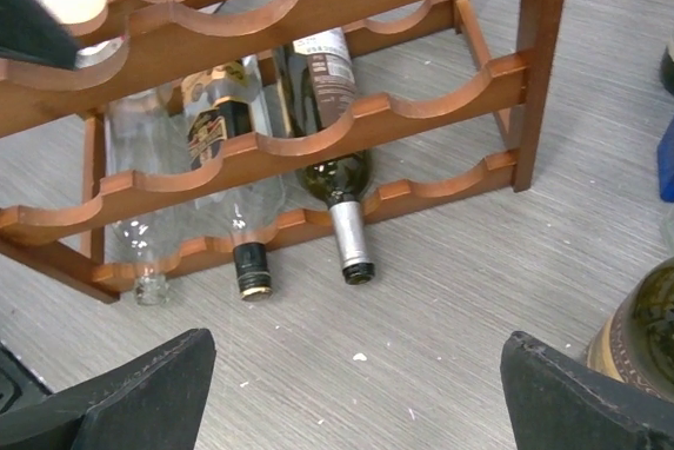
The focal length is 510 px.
**Question:** lateral delta fingertips to the whisky label @ (609, 361)
Answer in m. Answer in a sentence.
**Answer:** The arm's lateral step to align the jaws with the whisky label @ (609, 361) is 0.132 metres right.

**Question:** From where this photo was taken, how far away is the whisky label @ (609, 361), in m? Answer in a sentence.
**Answer:** Along the camera's viewing axis, the whisky label @ (609, 361) is 0.264 metres out.

**Question:** Lateral offset, tool tip to the wine rack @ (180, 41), in m? Answer in a sentence.
**Answer:** To be in line with the wine rack, the fingertips should slide 0.093 metres left.

**Question:** Suppose you drive the end effector forward by 0.1 metres. Would you still come up short of the wine rack? Return a boolean.
**Answer:** True

